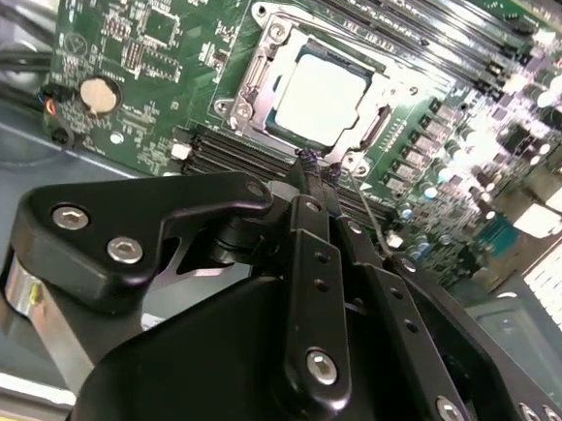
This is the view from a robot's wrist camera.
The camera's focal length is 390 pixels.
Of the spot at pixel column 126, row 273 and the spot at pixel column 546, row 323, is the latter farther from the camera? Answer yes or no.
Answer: Yes
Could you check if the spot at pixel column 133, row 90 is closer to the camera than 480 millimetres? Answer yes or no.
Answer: Yes
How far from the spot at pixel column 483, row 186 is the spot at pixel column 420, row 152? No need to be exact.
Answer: 48 millimetres
